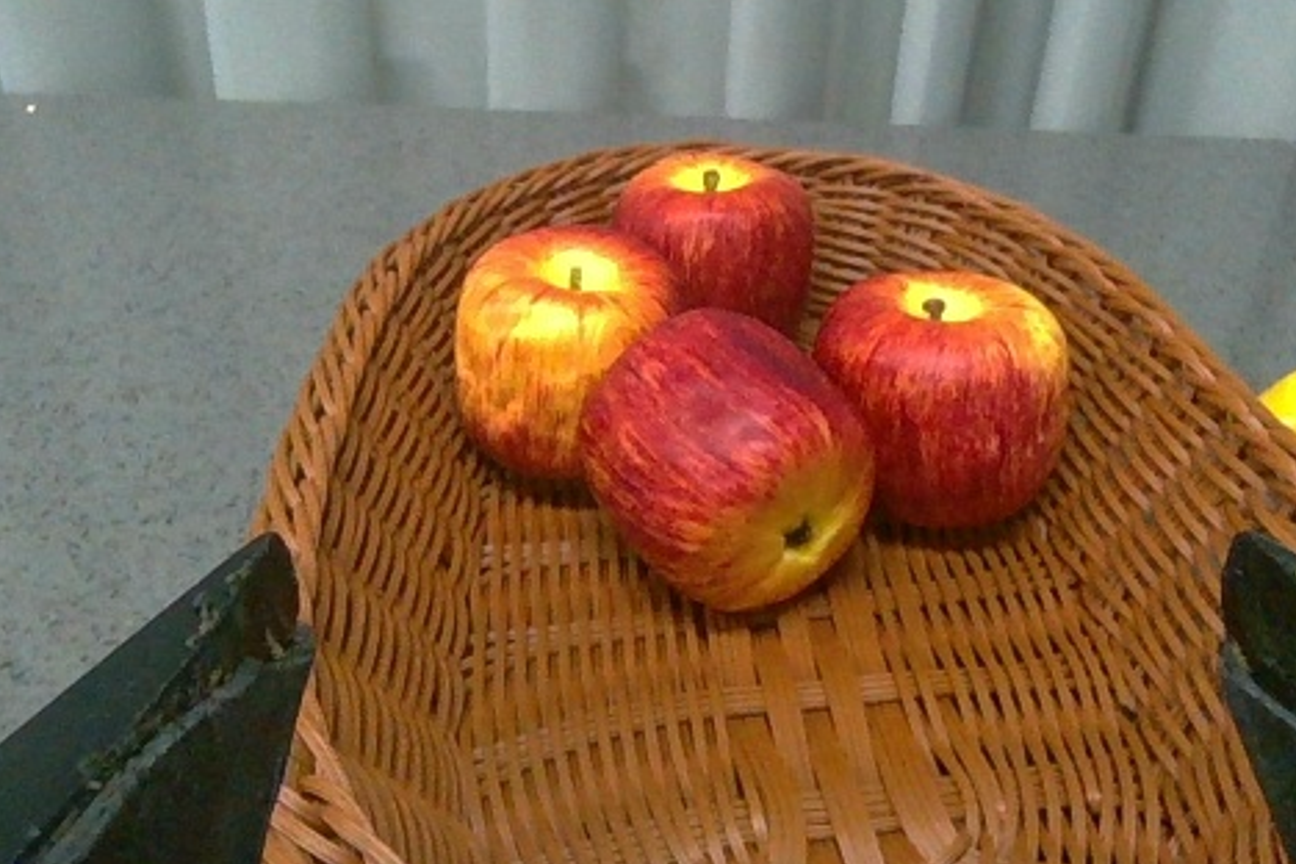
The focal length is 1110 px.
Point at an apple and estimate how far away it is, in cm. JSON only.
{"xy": [726, 452], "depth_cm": 25.4}
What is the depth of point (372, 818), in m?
0.18
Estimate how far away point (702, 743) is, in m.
0.25
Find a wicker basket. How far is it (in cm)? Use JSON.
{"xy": [965, 757], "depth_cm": 25.0}
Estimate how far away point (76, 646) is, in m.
0.29
